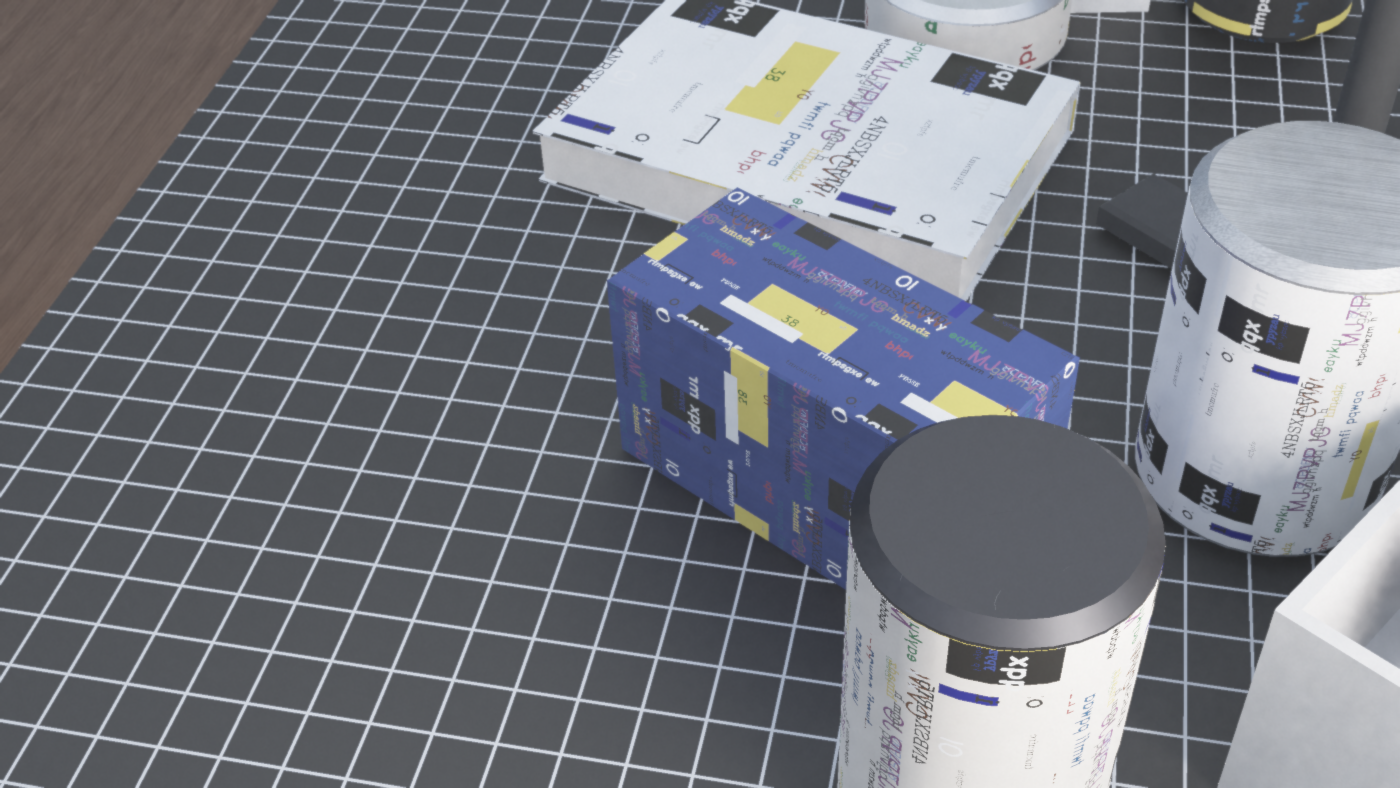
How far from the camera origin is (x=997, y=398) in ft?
1.47

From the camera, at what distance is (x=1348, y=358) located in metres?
0.44

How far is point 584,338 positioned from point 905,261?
0.378ft

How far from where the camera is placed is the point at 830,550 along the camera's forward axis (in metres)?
0.49

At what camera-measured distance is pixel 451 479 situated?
532 mm

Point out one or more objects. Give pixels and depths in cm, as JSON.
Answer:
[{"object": "book", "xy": [815, 132], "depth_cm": 62.3}, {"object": "box", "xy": [802, 369], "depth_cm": 45.8}]

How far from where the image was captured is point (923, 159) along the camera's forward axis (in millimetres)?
609

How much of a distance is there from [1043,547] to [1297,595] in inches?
3.40

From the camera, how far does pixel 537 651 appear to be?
0.48m

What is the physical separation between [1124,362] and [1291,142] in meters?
0.12

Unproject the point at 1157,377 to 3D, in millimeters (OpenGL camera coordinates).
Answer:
(135, 5, -492)

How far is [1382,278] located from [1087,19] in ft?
1.06

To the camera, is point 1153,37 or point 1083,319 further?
point 1153,37

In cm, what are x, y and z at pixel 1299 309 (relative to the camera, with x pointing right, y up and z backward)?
(15.5, 2.2, -43.0)

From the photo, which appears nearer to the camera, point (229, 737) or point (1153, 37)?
point (229, 737)

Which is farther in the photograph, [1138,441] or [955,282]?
[955,282]

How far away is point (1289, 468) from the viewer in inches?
18.40

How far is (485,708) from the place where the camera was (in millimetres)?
467
